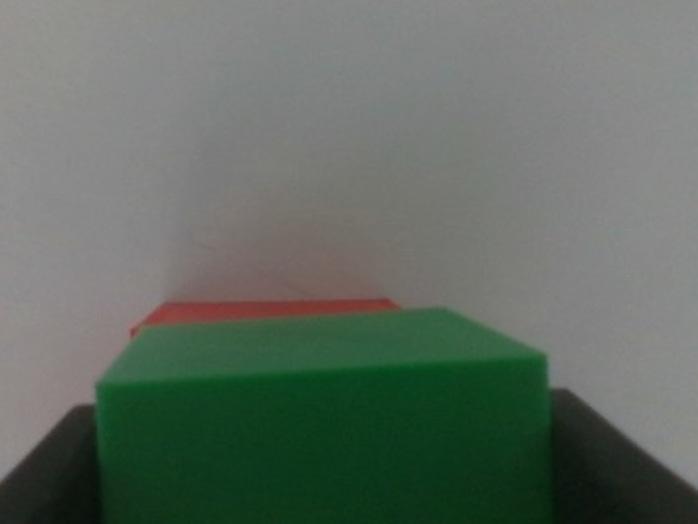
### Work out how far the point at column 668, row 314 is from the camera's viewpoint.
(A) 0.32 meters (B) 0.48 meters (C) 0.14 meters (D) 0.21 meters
(D)

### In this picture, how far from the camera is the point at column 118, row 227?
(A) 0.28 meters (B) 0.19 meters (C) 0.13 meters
(B)

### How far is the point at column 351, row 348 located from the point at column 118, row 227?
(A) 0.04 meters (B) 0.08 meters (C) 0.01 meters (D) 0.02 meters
(B)

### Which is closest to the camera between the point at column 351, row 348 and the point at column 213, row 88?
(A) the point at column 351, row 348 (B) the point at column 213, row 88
(A)

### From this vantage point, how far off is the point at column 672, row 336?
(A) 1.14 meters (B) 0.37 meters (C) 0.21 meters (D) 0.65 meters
(C)

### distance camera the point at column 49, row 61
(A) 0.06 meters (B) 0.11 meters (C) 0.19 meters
(C)

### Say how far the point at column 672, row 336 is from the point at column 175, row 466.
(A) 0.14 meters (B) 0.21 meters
(A)

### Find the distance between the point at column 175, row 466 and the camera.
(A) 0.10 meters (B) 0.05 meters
(A)

